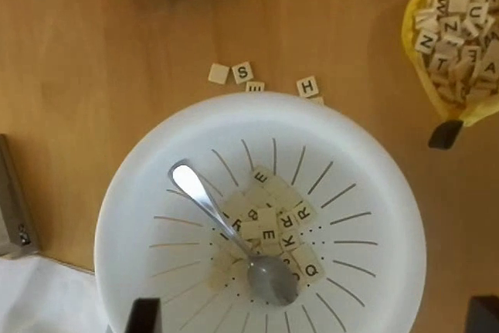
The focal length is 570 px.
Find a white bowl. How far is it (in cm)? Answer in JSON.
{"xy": [375, 306], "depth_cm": 49.6}
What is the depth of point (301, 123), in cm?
44.5
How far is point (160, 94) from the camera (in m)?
0.614
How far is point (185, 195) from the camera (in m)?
0.552
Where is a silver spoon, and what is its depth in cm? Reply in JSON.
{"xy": [272, 278], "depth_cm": 57.0}
